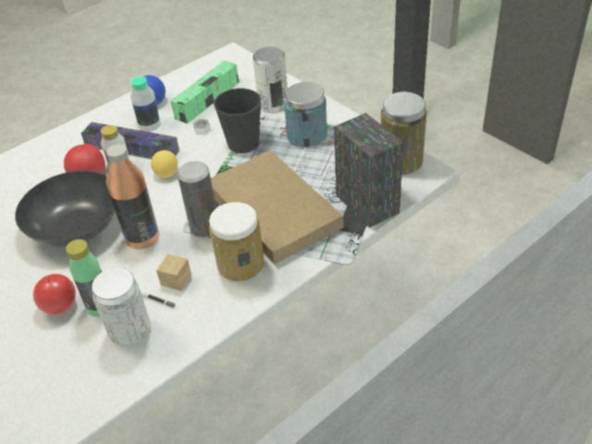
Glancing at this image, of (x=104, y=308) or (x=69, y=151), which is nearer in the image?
(x=104, y=308)

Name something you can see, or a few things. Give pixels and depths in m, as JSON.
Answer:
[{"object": "bottle", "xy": [130, 200], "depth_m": 1.146}, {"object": "jar", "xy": [406, 126], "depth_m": 1.234}]

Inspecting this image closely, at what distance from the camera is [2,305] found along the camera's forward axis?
115.0cm

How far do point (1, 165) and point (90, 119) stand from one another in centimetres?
20.5

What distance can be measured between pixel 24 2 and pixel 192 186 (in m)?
3.011

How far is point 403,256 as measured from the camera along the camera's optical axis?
2229mm

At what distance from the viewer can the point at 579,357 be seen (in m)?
1.017

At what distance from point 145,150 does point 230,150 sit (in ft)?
0.542

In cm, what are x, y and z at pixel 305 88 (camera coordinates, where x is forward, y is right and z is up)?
(135.8, 1.9, 25.5)

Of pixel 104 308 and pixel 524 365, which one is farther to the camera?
pixel 104 308

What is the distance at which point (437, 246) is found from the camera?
2.251 meters

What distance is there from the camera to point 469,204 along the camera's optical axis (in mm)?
2379

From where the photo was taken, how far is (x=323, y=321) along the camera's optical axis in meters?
2.066

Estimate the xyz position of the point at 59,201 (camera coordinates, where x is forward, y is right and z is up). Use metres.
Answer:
(1.304, -0.433, 0.038)

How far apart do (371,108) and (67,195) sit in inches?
67.33

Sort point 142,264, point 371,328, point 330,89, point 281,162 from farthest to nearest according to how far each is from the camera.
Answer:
point 330,89 → point 371,328 → point 281,162 → point 142,264

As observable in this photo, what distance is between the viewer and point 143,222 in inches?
46.74

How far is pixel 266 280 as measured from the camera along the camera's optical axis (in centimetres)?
115.3
